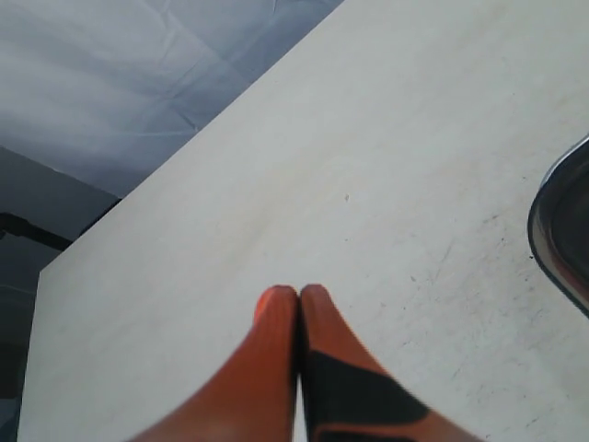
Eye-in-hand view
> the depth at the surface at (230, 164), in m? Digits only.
0.512
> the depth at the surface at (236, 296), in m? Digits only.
0.413
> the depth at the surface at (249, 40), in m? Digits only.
0.583
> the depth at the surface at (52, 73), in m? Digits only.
0.553
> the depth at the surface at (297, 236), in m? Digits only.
0.400
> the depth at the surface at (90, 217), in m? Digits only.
0.755
